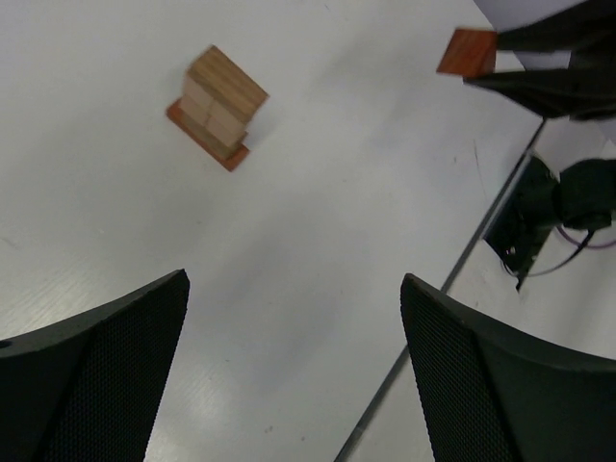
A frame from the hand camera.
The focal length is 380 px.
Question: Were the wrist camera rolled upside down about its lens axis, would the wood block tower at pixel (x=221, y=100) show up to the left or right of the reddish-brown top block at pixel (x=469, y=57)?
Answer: right

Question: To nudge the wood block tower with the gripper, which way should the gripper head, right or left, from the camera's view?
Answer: left

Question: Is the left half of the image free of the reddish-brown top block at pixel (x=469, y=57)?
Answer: yes

